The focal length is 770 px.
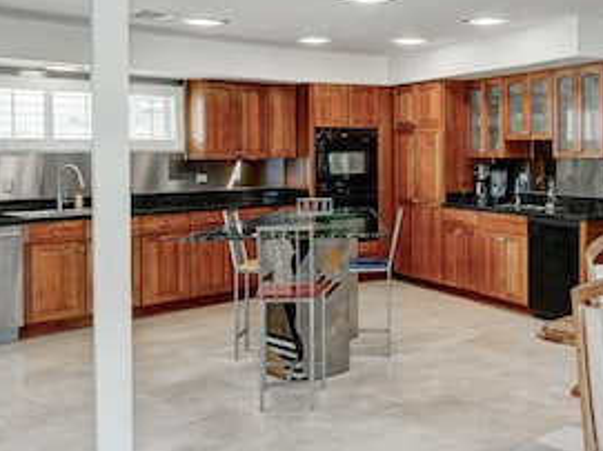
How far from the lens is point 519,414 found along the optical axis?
4038 mm

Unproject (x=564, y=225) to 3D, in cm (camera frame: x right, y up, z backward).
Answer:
(208, -1, -588)

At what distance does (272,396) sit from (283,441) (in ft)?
2.25

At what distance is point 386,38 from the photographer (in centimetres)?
670

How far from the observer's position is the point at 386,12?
17.7 feet

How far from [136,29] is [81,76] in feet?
2.48

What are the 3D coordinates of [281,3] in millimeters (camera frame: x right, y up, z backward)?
(-126, 1505, -5213)

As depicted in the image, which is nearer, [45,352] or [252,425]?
[252,425]

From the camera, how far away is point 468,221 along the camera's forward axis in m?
7.01

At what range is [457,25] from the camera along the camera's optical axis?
5.89 m

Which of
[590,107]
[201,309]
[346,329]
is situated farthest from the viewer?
[201,309]

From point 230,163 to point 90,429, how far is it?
413cm

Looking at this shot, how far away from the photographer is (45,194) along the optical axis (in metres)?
7.07

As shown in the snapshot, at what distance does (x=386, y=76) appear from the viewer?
7914 mm

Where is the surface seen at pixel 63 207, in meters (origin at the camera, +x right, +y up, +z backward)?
(-1.97, 0.17, -7.02)

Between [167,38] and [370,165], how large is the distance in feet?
7.71

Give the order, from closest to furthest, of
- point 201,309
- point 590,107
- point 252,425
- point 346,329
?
point 252,425 < point 346,329 < point 590,107 < point 201,309

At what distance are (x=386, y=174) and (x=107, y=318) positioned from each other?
199 inches

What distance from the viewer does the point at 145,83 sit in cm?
755

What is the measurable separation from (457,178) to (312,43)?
191 cm

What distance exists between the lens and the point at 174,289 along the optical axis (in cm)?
707

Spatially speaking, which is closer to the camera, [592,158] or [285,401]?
[285,401]

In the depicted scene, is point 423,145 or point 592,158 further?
point 423,145
